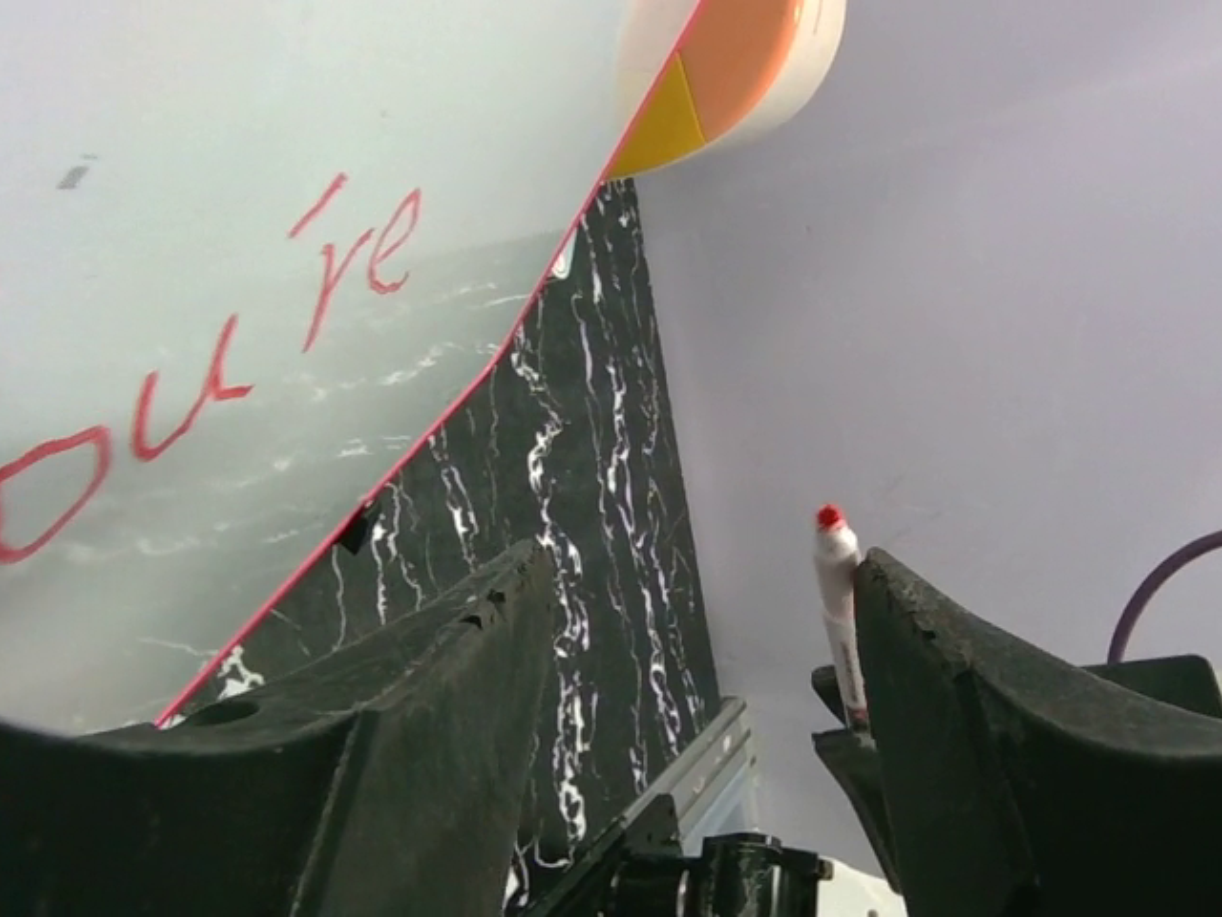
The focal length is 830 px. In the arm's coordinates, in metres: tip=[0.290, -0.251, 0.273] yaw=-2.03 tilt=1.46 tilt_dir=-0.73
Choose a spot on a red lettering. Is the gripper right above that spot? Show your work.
Red lettering: at (146, 425)
Going straight down, the gripper lands at: (150, 628)
Gap right in the image ≈ -0.054 m
Gap up in the image ≈ 0.019 m
Image right, in the arm's axes = (cos(yaw), sin(yaw)) = (cos(-2.03), sin(-2.03)) = (-0.443, -0.896)
Image up, in the arm's axes = (-sin(yaw), cos(yaw)) = (0.896, -0.443)
Move = gap right * image right + gap up * image up = -0.054 * (-0.443, -0.896) + 0.019 * (0.896, -0.443) = (0.041, 0.040) m
Goal = tip + move = (0.290, -0.251) + (0.041, 0.040) = (0.331, -0.211) m
Distance to move = sqrt(0.041^2 + 0.040^2) = 0.057 m
Lined up (within 0.02 m)? 0.057 >= 0.02, so no
